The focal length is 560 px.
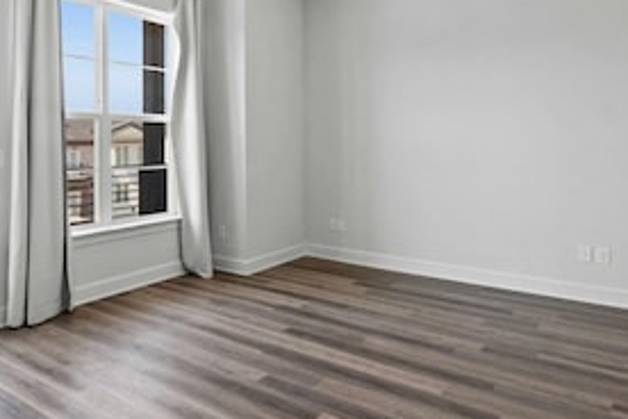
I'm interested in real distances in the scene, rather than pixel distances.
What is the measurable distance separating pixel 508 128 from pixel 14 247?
4.04m

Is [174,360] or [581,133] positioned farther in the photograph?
[581,133]

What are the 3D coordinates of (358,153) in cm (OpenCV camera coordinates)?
(38, -60, 579)

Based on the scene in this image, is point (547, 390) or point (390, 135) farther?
point (390, 135)

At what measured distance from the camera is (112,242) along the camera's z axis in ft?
14.5

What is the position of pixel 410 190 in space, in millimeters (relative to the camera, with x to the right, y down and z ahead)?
(821, -238, 5593)

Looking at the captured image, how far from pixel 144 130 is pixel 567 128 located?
11.4ft

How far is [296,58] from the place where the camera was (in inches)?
228

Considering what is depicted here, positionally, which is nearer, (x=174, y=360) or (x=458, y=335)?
(x=174, y=360)

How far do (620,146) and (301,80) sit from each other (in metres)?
2.74

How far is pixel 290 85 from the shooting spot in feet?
18.7

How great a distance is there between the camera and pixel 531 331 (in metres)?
4.25

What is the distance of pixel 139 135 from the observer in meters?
4.76

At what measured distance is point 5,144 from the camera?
3.39 metres

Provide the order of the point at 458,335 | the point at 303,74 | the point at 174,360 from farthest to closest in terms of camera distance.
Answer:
the point at 303,74 > the point at 458,335 > the point at 174,360

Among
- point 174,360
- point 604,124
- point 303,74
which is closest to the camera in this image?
point 174,360

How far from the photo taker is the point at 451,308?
4.63 metres

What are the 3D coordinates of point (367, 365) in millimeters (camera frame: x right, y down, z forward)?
(234, 818, 3442)

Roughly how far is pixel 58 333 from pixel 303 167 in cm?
322

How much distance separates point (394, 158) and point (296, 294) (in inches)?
68.2

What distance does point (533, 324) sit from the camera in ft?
14.4

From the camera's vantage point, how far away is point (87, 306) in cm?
411

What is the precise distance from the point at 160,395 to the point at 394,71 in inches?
149
